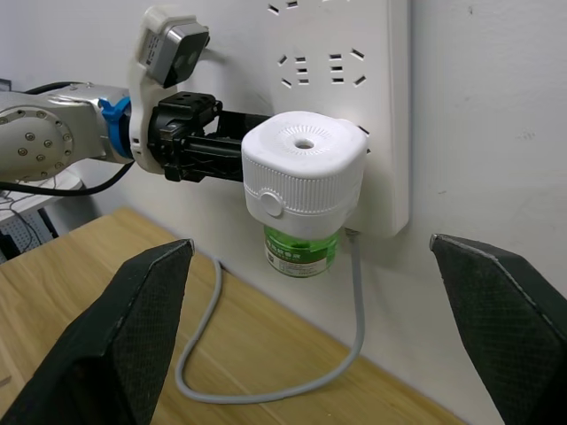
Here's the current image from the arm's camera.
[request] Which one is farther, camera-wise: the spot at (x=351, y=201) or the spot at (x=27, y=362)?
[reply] The spot at (x=27, y=362)
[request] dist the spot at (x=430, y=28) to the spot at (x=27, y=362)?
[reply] Around 48.8 centimetres
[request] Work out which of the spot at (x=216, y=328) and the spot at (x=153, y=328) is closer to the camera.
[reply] The spot at (x=153, y=328)
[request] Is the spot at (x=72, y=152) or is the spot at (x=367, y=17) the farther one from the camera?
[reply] The spot at (x=72, y=152)
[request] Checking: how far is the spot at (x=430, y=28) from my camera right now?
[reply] Around 16.5 centimetres
